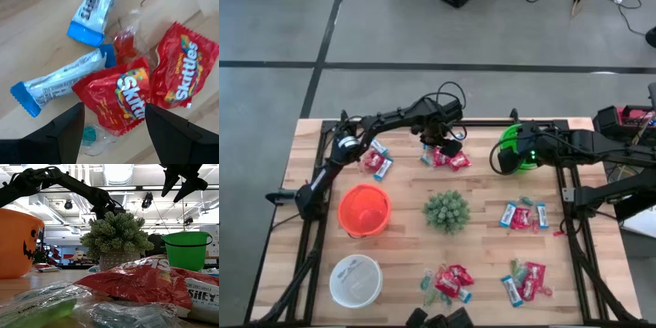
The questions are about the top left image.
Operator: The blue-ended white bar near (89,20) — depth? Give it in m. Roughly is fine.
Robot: 0.11 metres
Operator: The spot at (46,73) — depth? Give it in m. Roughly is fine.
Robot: 0.13 metres
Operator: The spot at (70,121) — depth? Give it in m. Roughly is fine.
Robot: 0.07 metres
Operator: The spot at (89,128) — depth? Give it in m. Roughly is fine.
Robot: 0.16 metres
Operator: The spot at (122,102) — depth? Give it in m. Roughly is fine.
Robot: 0.12 metres
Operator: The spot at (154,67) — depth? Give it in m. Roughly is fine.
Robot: 0.14 metres
